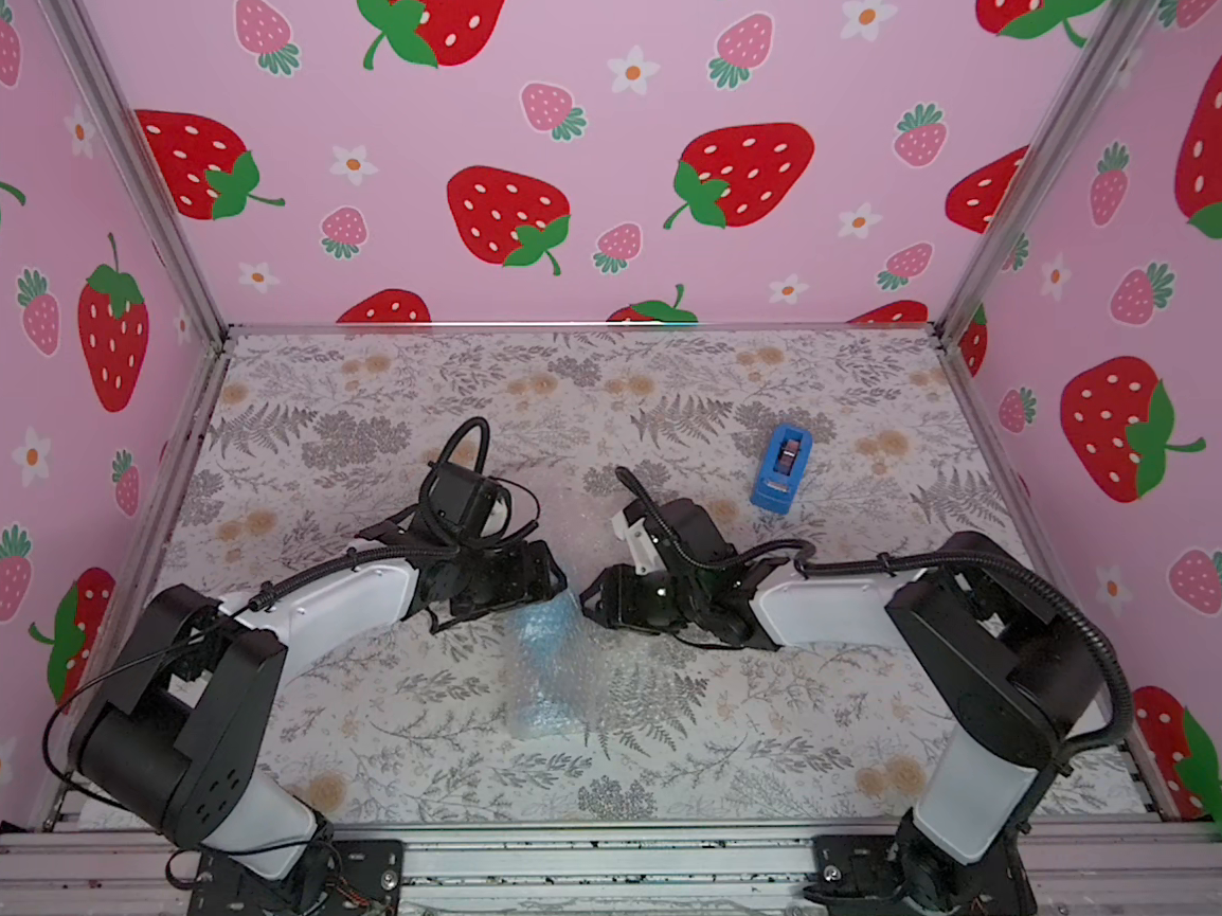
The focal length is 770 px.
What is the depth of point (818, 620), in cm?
62.4
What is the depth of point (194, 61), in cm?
94.2
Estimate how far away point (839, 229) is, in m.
1.143
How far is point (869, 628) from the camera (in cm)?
57.5
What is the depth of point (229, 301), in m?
1.231
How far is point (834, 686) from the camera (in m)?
0.879
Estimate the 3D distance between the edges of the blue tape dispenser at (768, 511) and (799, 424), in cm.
12.8
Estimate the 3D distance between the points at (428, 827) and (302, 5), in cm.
91.9
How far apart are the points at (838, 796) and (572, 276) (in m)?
0.770
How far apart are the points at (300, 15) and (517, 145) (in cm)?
30.0
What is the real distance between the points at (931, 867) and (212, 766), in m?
0.591
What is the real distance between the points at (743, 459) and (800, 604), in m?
0.464
